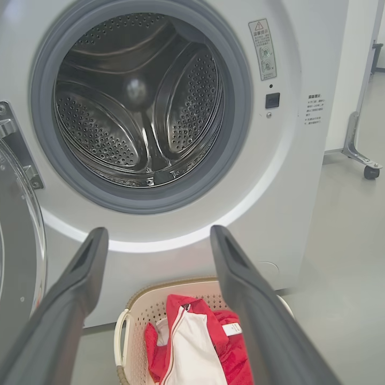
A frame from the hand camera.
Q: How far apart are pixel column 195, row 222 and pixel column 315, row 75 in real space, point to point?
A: about 30.3cm
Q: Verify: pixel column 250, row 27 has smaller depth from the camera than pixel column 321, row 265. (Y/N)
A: Y
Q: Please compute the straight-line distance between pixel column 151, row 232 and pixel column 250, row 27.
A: about 36.2cm
